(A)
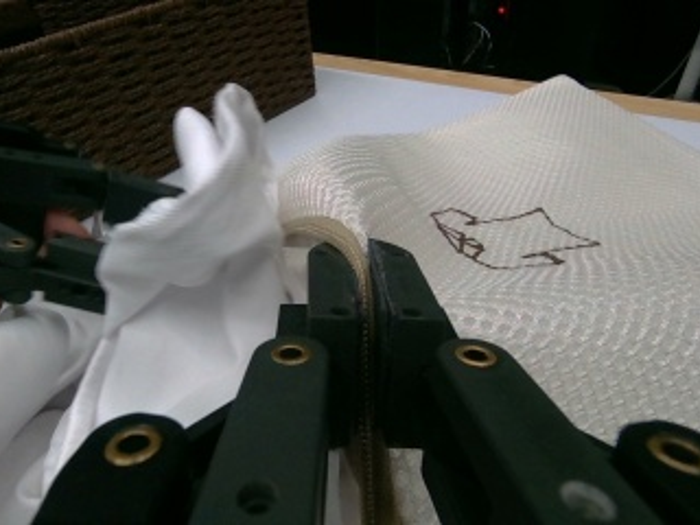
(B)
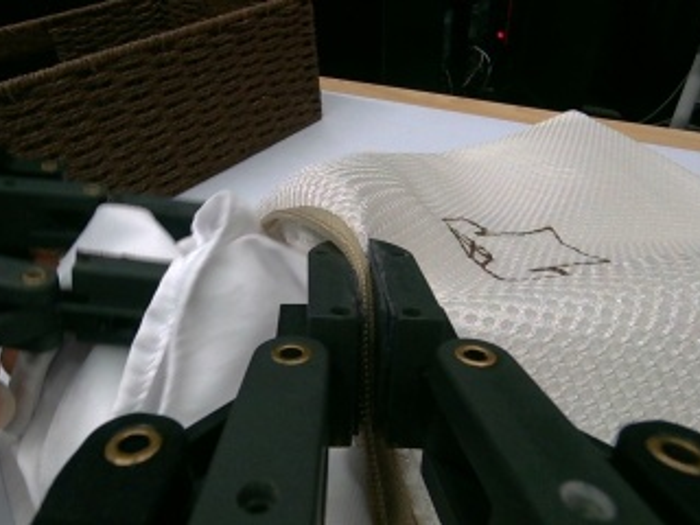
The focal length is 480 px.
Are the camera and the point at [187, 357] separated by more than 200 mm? no
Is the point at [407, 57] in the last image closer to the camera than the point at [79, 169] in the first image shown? no
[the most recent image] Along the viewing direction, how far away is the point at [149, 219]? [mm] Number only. 140
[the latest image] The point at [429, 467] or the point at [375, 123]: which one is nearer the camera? point at [429, 467]
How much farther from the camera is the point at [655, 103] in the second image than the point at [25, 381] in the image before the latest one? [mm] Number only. 1321
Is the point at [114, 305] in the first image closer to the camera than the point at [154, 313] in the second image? no
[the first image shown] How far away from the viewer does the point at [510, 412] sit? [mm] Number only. 60
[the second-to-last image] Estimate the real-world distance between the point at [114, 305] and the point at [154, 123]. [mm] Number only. 255
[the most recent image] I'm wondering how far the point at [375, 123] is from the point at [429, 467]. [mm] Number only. 423
